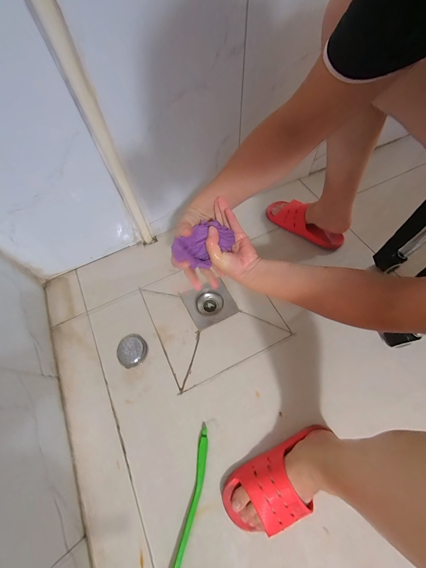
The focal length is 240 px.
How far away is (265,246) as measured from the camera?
2.408 ft

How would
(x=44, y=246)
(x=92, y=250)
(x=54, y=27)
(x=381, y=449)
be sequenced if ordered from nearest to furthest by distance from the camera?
(x=381, y=449)
(x=54, y=27)
(x=44, y=246)
(x=92, y=250)

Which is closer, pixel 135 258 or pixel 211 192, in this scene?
pixel 211 192

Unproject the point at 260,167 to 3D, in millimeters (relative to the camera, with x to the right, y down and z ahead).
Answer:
(80, -194, 395)

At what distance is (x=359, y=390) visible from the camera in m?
0.520

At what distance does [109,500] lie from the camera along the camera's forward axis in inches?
17.93

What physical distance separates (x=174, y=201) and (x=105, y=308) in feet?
1.196

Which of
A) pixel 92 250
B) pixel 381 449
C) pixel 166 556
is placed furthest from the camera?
pixel 92 250

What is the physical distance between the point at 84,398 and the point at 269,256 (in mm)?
611

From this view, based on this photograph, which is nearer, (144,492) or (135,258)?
(144,492)

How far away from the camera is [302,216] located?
27.90 inches

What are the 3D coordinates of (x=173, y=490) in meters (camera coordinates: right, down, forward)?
(-0.078, 0.405, 0.464)

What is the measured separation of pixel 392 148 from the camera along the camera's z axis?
39.64 inches

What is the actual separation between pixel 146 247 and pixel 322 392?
0.621 meters

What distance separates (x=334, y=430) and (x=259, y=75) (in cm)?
76.5

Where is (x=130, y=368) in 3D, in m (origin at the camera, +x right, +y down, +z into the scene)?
(-0.199, 0.205, 0.571)

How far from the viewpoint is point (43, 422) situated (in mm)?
498

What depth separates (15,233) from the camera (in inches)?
21.25

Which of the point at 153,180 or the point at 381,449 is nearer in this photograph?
the point at 381,449

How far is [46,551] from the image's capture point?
345 mm

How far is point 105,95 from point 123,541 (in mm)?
815

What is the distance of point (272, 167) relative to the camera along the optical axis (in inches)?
15.51

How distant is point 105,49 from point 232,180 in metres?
0.305
